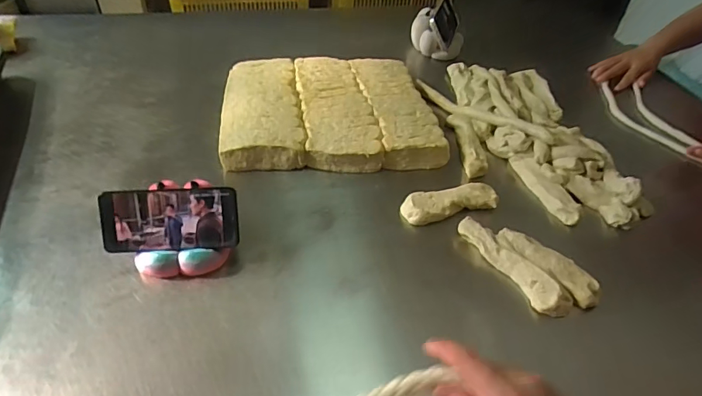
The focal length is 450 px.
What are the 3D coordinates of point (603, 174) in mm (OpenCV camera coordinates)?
(398, -37, 715)

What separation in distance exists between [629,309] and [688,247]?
0.320 meters

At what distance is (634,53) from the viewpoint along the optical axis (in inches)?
38.33

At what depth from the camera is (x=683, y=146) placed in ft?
2.586

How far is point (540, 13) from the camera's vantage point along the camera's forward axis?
2169mm

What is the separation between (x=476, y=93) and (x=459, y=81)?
6.6cm

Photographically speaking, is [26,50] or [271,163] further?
[26,50]

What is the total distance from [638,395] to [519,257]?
4.238 feet

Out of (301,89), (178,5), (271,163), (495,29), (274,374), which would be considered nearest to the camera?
(274,374)

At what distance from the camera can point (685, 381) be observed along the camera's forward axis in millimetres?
1363

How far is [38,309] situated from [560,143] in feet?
2.512

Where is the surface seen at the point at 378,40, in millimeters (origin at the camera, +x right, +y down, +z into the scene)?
(68, -385, 1107)

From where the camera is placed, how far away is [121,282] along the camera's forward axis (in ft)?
1.813

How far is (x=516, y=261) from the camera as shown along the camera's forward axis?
0.586m

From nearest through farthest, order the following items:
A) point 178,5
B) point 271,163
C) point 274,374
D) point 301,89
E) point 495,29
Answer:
point 274,374 < point 271,163 < point 301,89 < point 178,5 < point 495,29

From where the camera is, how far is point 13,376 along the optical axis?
0.466 metres

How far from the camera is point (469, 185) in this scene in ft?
2.221

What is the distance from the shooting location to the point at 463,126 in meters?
0.801

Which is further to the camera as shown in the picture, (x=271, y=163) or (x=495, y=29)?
(x=495, y=29)

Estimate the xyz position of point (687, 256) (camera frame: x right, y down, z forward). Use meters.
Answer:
(0.939, 0.162, 1.263)

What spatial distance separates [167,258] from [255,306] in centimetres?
12.3

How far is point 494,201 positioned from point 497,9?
1.961 meters

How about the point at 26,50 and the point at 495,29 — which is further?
the point at 495,29
